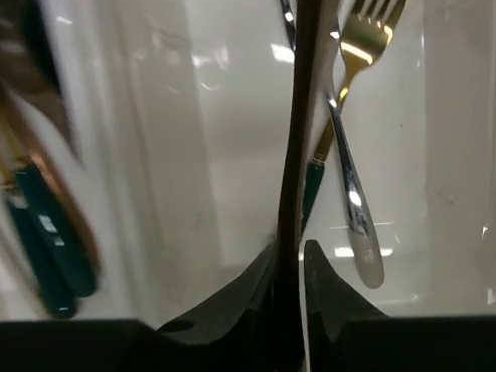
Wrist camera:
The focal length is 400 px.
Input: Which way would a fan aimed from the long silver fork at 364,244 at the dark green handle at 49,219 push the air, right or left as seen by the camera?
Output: Left.
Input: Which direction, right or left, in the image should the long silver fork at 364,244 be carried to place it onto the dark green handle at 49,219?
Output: Left.
